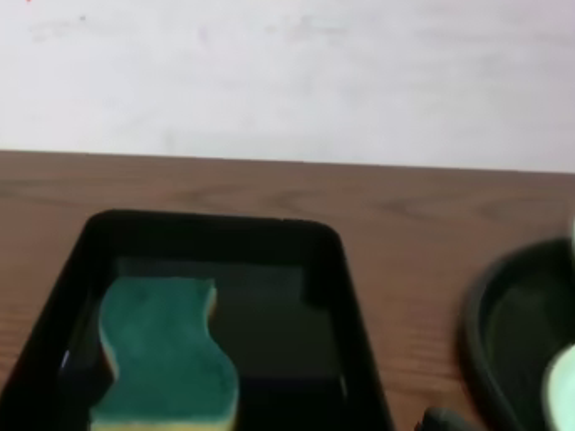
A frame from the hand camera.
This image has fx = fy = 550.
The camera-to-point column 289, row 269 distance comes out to 422 mm.
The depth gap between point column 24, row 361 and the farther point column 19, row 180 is 264 mm.
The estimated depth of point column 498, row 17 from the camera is 566 mm.
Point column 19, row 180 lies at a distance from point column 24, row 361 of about 319 mm.
